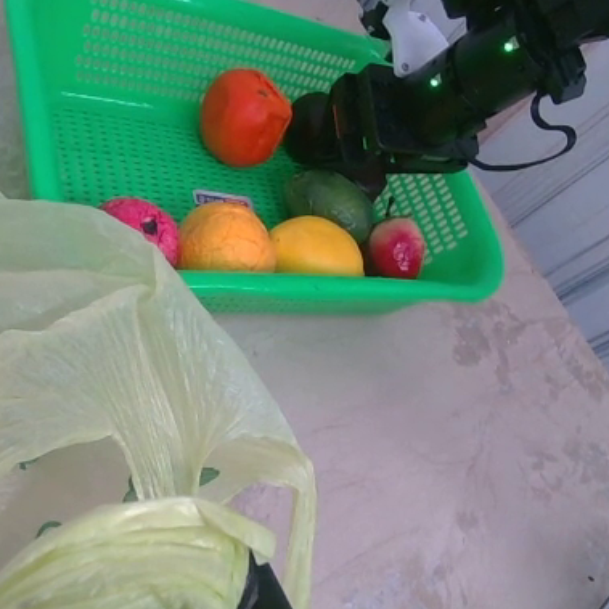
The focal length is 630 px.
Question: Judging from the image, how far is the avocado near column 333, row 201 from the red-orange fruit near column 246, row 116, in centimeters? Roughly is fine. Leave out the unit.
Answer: 10

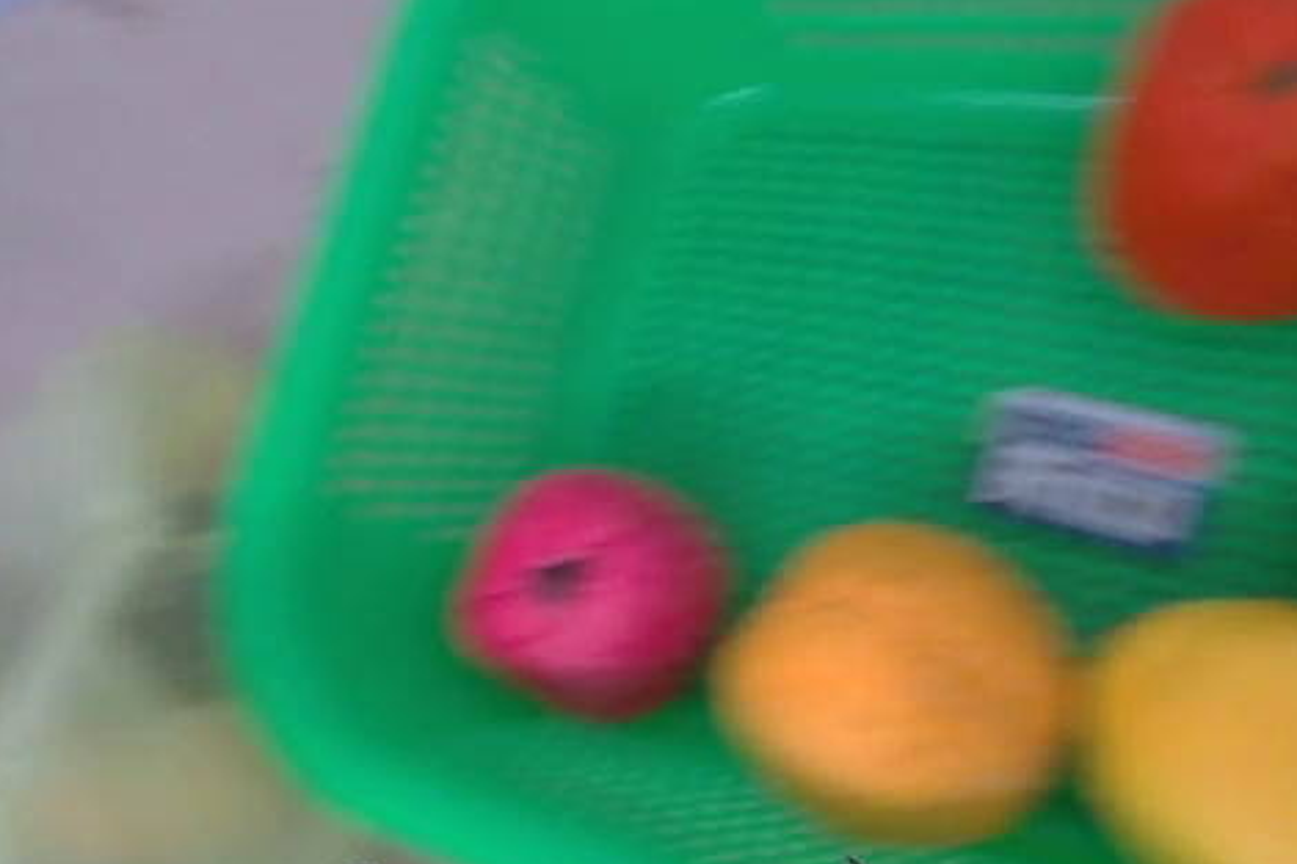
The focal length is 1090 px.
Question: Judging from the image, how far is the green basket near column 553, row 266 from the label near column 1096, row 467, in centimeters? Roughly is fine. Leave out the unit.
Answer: 16

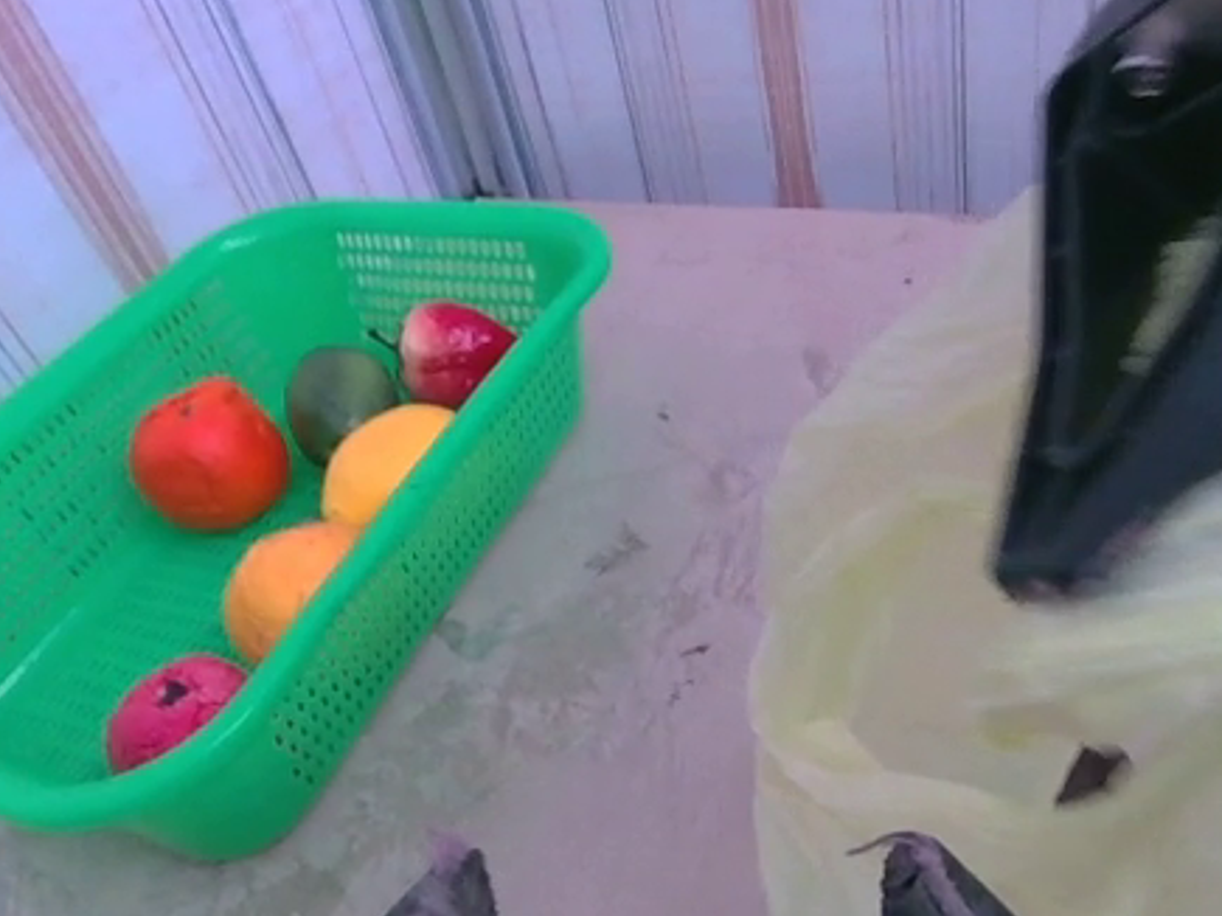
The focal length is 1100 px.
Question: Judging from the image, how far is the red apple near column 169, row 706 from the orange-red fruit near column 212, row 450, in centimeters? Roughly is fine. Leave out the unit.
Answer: 17

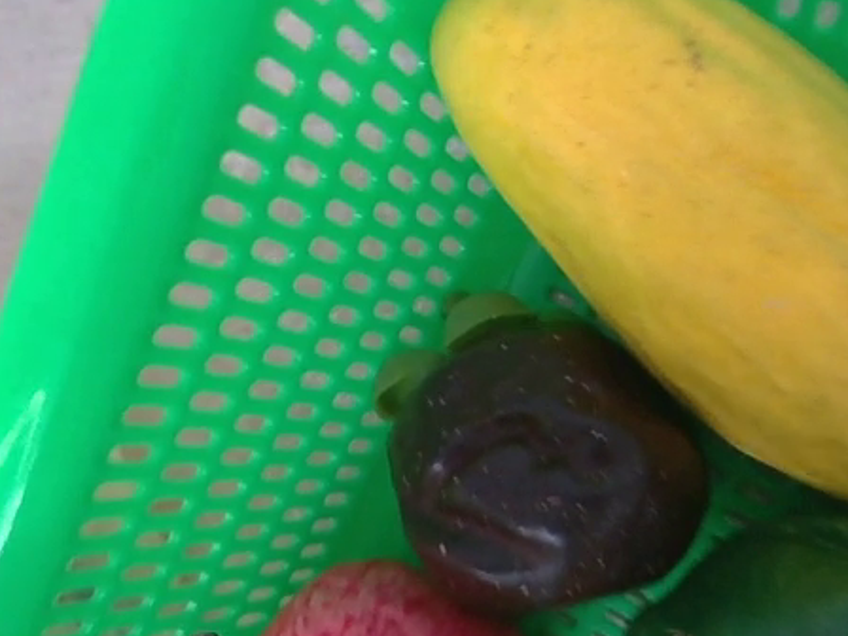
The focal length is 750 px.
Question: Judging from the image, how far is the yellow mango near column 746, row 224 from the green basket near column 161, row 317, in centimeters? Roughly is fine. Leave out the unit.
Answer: 9

